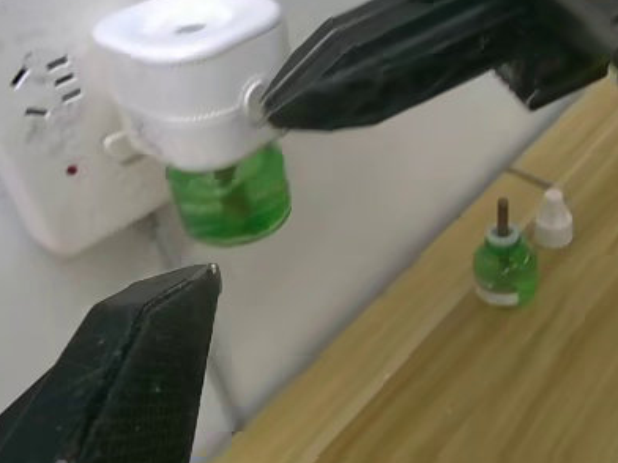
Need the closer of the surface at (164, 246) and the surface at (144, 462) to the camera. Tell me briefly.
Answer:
Looks like the surface at (144, 462).
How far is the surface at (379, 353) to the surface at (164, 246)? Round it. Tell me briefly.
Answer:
Straight line: 17 cm.
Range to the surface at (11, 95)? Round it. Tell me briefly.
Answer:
It's roughly 22 cm from the lens.
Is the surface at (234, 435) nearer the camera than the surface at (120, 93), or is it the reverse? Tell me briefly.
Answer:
Looks like the surface at (120, 93).
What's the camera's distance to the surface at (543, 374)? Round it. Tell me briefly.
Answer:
The camera is 37 cm from the surface at (543, 374).
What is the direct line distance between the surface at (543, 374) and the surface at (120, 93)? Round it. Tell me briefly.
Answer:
About 30 cm, straight-line.
